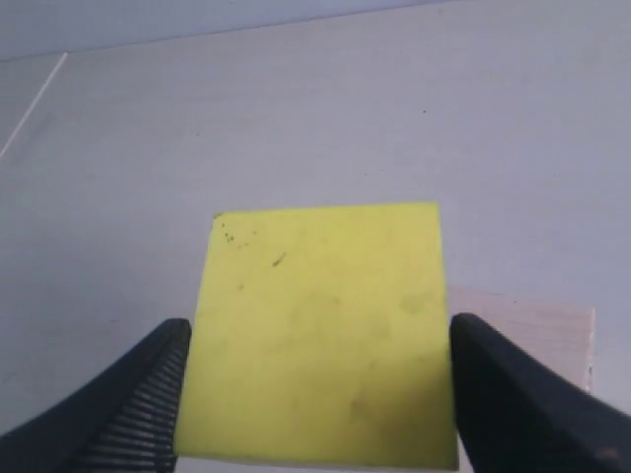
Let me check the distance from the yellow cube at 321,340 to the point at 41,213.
22.6 inches
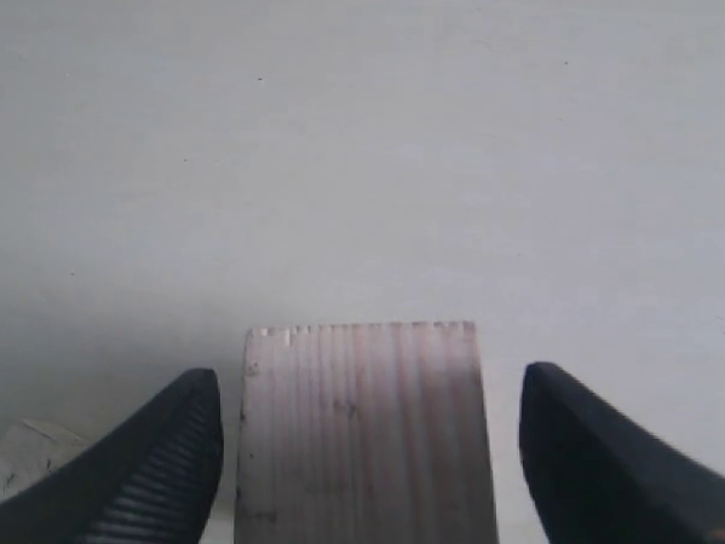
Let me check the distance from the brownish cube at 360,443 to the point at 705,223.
11.8 inches
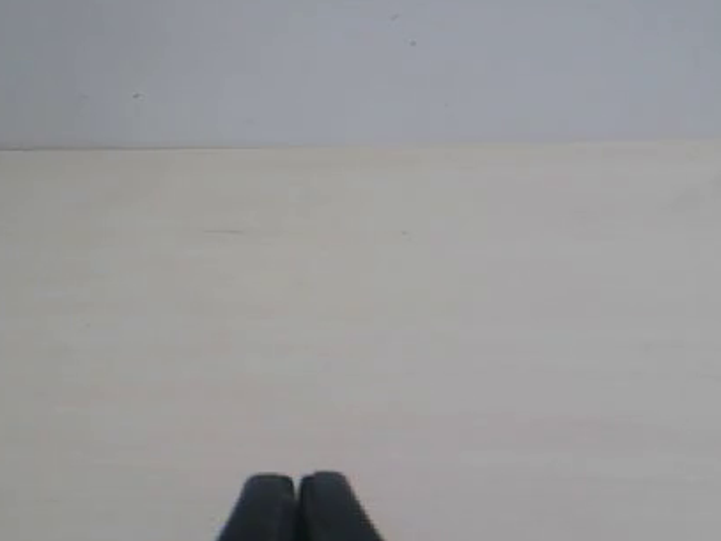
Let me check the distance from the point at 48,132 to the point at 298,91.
7.7 inches
